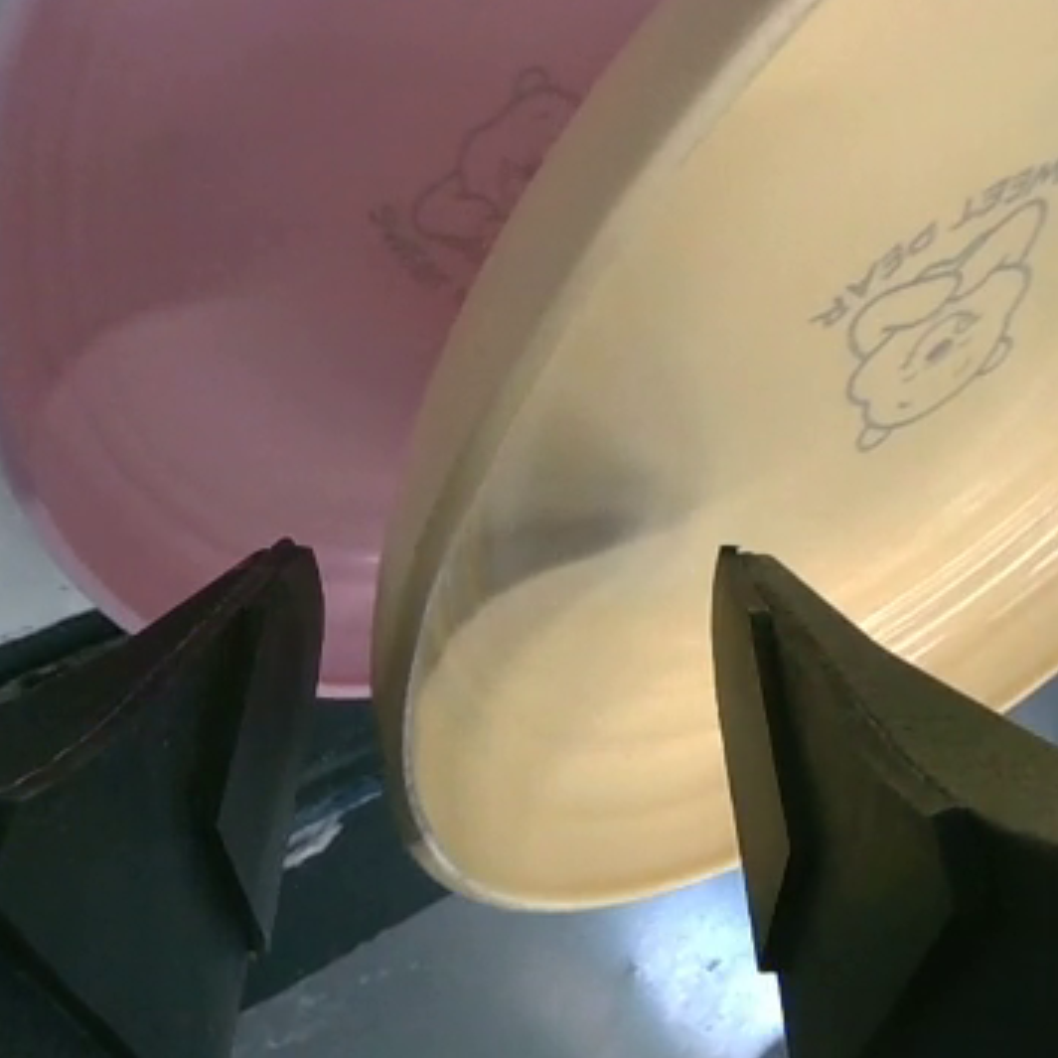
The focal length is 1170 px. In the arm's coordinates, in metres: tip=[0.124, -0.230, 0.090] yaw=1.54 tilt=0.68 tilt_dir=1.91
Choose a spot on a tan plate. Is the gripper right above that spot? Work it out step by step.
Tan plate: pixel (979, 227)
Going straight down, the gripper lands at: (514, 576)
Error right in the image ≈ 0.066 m
Error up in the image ≈ 0.035 m
Image right, in the arm's axes = (cos(yaw), sin(yaw)) = (cos(1.54), sin(1.54)) = (0.031, 1.000)
Image up, in the arm's axes = (-sin(yaw), cos(yaw)) = (-1.000, 0.031)
Move = error right · image right + error up · image up = 0.066 · (0.031, 1.000) + 0.035 · (-1.000, 0.031) = (-0.033, 0.067) m
Goal = tip + move = (0.124, -0.230) + (-0.033, 0.067) = (0.091, -0.163) m
Length of the move = √((-0.033)² + 0.067²) = 0.075 m
Lined up (within 0.02 m)? 0.075 ≥ 0.02, so no
